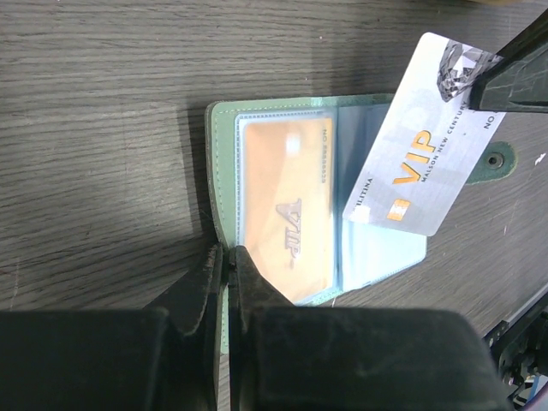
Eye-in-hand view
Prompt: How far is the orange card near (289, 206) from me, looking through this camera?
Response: 158 mm.

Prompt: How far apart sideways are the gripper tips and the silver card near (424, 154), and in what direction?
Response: Right: 89 mm.

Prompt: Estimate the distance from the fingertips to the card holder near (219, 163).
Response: 36 mm.

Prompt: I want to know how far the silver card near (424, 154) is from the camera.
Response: 164 mm.

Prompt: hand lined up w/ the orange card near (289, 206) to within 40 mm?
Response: Yes.

